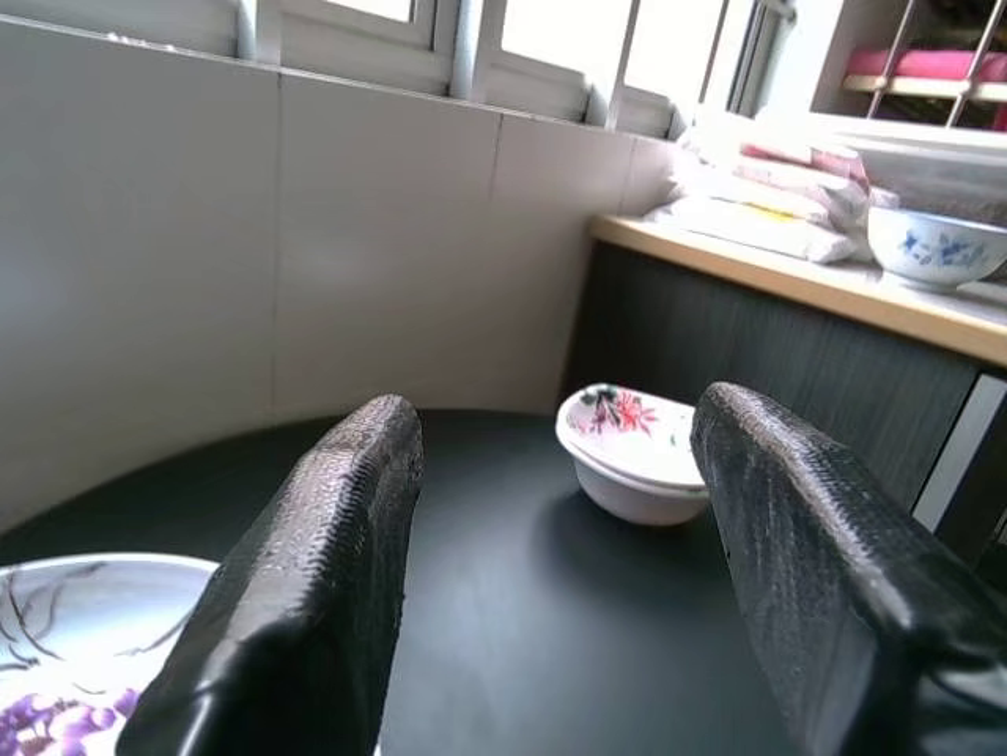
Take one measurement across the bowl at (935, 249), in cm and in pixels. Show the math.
Physical size ~ 6.3 cm
Opposite edges: (930, 289), (940, 215)
Apparent size = sqrt((940 - 930)**2 + (289 - 215)**2) = 75 px
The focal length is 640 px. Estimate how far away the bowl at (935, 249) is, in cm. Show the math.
Depth = focal length * physical size / apparent size = 640 * 6.3 / 75 = 53.8 cm
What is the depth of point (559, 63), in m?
0.69
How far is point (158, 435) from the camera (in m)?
0.43
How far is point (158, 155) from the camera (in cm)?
36.9
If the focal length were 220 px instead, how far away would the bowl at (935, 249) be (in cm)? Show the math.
Depth = focal length * physical size / apparent size = 220 * 6.3 / 75 = 18.5 cm
